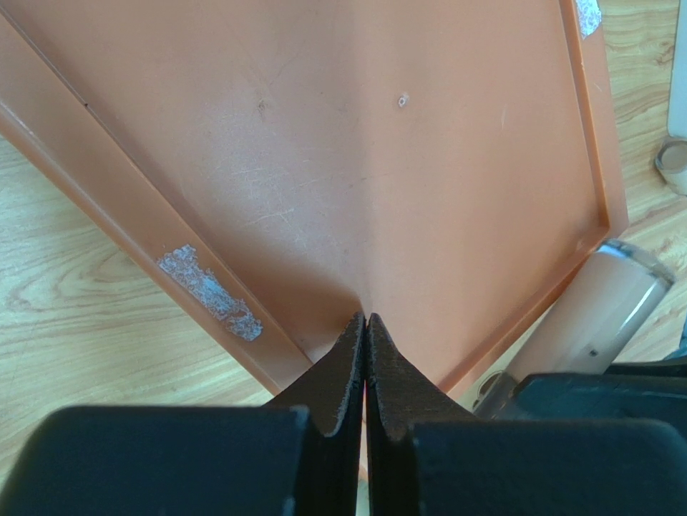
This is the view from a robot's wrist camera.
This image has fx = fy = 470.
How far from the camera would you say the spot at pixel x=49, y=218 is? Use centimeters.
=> 22.6
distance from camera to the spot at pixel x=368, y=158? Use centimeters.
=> 13.2
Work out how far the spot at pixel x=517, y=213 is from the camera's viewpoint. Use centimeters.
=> 17.3
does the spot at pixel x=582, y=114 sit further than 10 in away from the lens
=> no
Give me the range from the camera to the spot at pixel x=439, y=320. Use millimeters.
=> 168
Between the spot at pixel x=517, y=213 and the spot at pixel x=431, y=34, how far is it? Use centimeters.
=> 7.5
